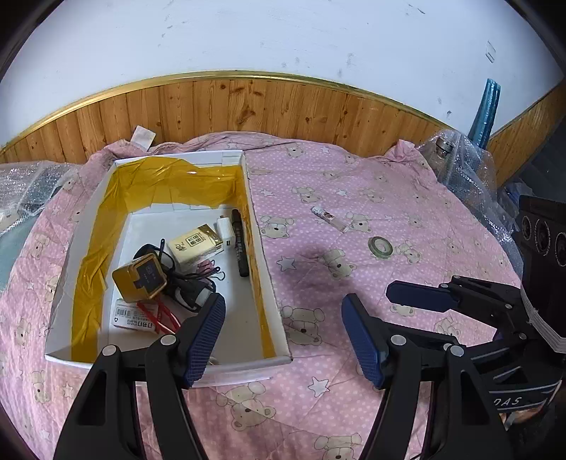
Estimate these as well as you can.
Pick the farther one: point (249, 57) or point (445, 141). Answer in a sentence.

Of the two, point (249, 57) and point (445, 141), the farther is point (445, 141).

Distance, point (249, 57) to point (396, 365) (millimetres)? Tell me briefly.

Straight-line distance, point (249, 57) to point (396, 365): 594 mm.

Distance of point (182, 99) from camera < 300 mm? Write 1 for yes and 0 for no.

0

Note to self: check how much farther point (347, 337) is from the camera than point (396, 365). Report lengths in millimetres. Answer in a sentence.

The depth gap between point (396, 365) and the farther point (347, 337) is 205 mm.

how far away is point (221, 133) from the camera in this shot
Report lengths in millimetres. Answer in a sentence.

Looking through the camera, point (221, 133) is about 505 mm away.

